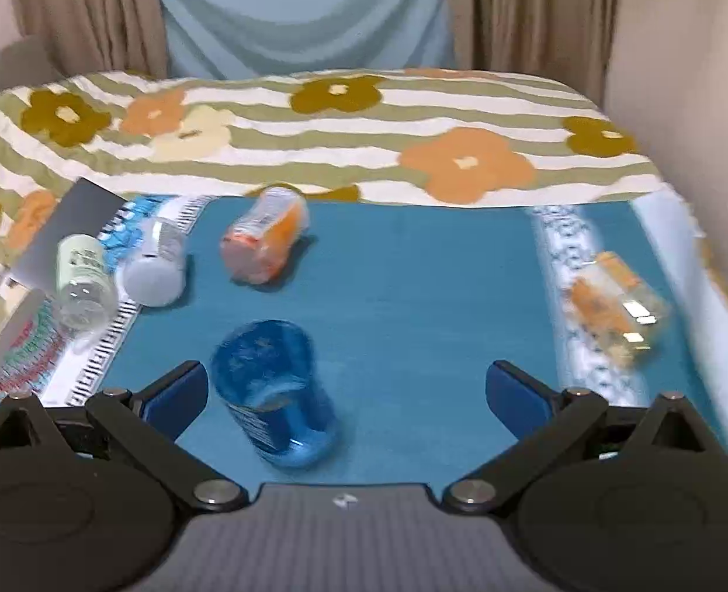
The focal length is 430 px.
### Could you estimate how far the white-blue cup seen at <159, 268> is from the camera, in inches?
about 14.4 in

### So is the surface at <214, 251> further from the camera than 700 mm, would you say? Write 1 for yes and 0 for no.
0

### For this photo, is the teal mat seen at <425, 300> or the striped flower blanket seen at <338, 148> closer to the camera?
the teal mat

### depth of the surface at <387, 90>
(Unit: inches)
about 43.5 in

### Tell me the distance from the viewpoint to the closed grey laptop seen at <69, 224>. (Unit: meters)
about 0.670 m

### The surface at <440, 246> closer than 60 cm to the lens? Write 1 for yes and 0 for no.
1

